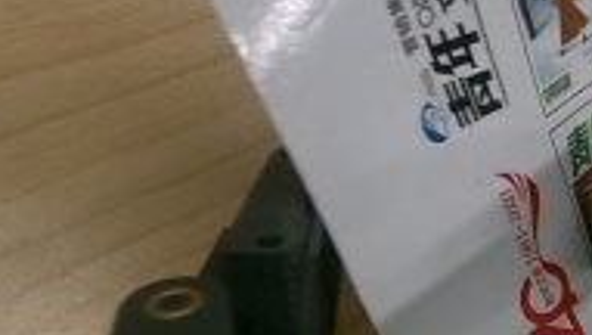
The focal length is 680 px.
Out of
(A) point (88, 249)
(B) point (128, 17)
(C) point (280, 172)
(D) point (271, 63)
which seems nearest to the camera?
(D) point (271, 63)

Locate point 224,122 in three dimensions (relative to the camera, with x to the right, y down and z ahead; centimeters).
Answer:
(-1.3, -0.9, 13.2)

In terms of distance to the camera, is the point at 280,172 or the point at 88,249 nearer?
the point at 280,172

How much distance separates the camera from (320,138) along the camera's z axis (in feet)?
0.243

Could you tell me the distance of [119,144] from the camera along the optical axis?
0.125 meters

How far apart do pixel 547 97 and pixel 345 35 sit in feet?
0.113

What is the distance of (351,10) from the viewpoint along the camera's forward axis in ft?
0.239

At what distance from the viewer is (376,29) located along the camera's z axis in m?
0.074

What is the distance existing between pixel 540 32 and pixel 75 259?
7.9 centimetres

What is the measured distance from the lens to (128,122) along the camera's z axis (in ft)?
0.418

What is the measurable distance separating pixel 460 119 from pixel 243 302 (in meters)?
0.034

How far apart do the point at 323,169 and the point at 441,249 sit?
2.0 cm

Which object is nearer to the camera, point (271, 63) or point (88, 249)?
point (271, 63)

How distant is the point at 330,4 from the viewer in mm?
71

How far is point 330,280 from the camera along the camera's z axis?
8.5cm

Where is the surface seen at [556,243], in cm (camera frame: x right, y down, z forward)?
(3.8, 1.1, 9.4)

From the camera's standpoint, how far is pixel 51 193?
118mm

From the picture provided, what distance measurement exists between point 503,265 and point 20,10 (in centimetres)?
10.0

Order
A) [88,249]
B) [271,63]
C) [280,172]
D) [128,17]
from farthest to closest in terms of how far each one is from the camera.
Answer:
[128,17], [88,249], [280,172], [271,63]

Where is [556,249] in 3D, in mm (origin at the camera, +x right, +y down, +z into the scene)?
(38, 12, 94)

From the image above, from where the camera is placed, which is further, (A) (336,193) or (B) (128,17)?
(B) (128,17)

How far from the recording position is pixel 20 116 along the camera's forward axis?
12.3 centimetres
